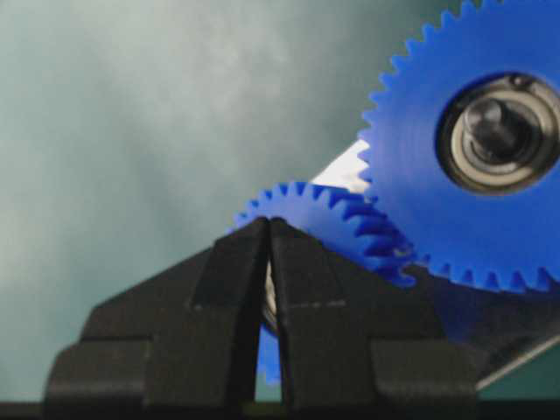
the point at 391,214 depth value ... 6.4 in
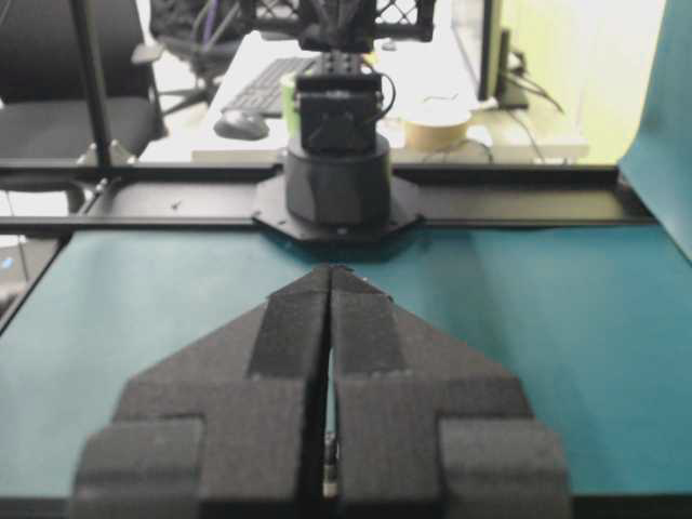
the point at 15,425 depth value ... 20.9 in
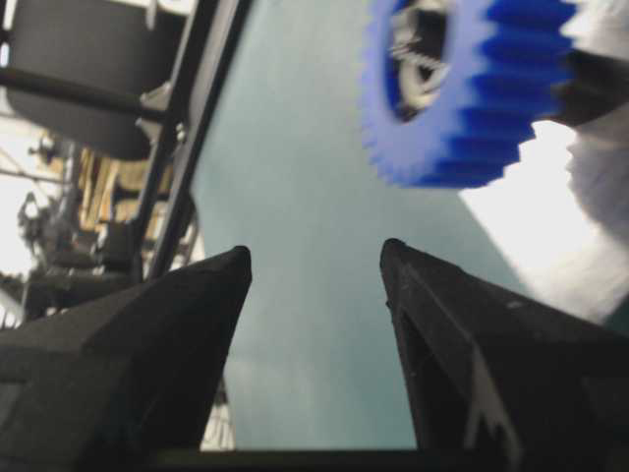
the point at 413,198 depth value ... 10.5 in
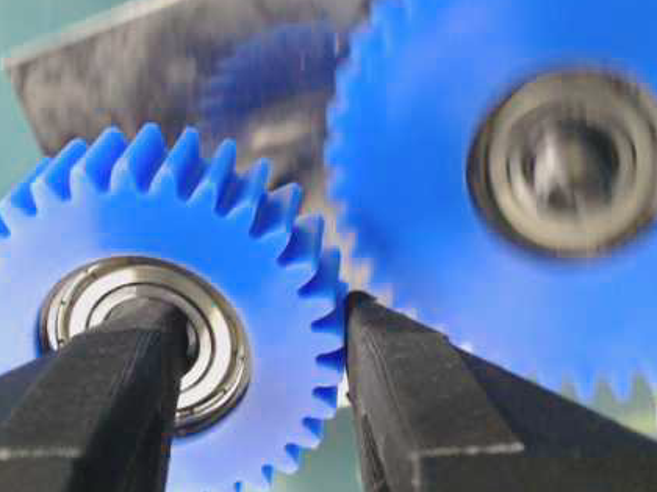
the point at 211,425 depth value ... 6.5 in
